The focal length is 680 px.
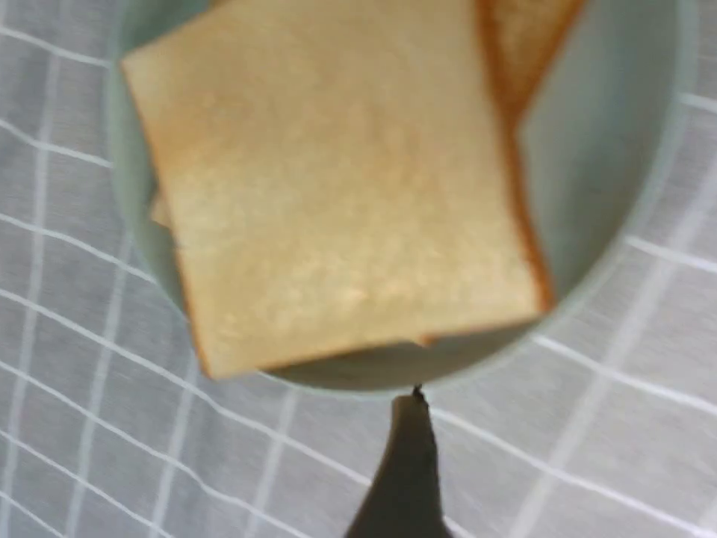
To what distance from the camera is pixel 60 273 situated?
0.297m

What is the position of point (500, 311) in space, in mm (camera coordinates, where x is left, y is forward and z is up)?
(-36, 176, -11)

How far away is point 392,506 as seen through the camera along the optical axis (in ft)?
0.270

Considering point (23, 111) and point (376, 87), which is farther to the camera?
point (23, 111)

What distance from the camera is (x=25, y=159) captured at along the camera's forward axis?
0.292m

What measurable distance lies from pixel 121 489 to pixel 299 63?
223mm

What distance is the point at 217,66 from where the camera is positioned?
19.8 cm

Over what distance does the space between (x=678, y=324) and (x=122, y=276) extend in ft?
0.683

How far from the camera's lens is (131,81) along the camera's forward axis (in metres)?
0.216

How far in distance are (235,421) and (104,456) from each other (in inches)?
3.25

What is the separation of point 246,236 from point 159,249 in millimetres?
64

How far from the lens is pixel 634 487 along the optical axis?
211 millimetres

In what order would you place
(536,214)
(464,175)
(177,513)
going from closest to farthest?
(464,175) → (536,214) → (177,513)

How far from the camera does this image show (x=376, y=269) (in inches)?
7.46

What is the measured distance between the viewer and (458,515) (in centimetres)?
23.9

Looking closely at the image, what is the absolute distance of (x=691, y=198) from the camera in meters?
0.186

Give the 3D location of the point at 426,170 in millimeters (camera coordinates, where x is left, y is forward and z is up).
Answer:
(-17, 176, 25)

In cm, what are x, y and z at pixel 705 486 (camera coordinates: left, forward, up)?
(-10.1, 20.3, -6.4)

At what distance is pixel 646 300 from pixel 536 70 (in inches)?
2.83

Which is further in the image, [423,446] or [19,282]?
[19,282]

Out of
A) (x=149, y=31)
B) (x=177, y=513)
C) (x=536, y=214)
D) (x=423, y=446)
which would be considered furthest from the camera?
(x=177, y=513)

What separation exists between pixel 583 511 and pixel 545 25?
14.8 cm

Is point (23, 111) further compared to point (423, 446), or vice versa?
point (23, 111)
